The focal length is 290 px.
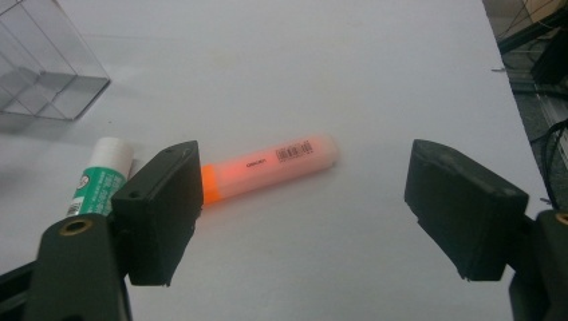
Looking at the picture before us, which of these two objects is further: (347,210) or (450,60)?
(450,60)

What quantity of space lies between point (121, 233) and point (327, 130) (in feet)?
0.559

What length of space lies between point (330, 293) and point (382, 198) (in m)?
0.066

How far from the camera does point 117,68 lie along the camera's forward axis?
29.3cm

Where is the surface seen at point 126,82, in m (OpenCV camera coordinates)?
(-0.151, -0.075, 0.278)

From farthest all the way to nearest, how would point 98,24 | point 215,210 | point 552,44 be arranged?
point 552,44, point 98,24, point 215,210

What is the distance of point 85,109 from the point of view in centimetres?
25.8

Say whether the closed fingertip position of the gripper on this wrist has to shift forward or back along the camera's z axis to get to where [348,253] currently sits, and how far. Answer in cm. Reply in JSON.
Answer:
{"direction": "forward", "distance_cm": 5.0}

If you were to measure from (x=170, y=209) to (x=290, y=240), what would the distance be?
0.105 metres

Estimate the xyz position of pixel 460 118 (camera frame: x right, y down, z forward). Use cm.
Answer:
(13.0, -3.1, 21.3)

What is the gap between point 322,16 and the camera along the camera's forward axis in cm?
31.4

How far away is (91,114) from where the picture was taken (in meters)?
0.255

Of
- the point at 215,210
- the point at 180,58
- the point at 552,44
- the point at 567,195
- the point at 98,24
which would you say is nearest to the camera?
the point at 215,210

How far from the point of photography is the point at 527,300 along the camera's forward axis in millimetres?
63

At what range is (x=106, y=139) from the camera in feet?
0.654

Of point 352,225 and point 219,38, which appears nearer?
point 352,225

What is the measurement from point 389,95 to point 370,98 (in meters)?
0.015

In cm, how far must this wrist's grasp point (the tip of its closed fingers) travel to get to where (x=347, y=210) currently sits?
7.6

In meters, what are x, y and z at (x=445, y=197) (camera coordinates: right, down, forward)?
(0.045, 0.010, 0.081)

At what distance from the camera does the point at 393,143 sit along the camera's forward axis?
20.5cm

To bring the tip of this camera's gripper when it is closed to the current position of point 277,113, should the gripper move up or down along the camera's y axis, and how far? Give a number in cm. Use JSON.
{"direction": "up", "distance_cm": 4.4}

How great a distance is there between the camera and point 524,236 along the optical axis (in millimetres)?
67

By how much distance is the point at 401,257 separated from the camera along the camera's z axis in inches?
6.24

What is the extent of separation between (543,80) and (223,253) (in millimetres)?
1408

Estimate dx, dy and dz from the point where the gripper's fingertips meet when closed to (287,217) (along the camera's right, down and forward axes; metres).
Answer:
(-0.007, 0.029, 0.067)

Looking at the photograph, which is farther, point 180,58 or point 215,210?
point 180,58

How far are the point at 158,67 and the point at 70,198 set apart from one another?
148mm
